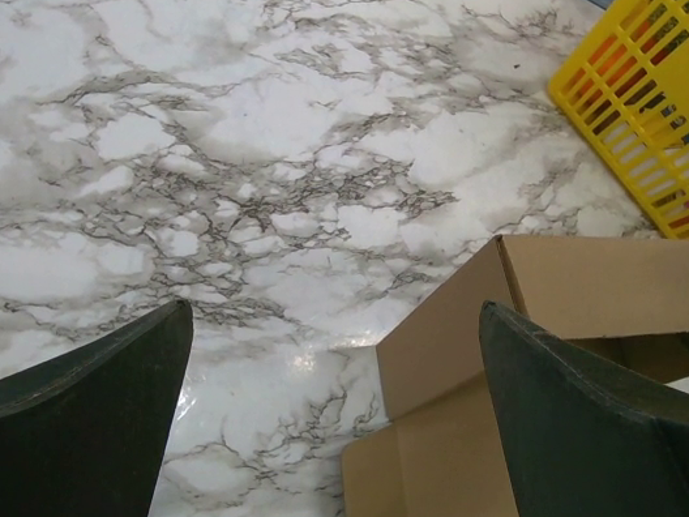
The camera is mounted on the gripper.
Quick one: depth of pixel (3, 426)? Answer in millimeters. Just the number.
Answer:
72
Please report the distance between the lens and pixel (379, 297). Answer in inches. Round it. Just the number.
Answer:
17
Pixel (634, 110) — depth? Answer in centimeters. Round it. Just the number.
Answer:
50
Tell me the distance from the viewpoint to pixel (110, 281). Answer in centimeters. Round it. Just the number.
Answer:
37
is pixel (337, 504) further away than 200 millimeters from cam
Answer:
yes
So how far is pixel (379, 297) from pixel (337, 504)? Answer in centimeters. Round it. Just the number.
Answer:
16
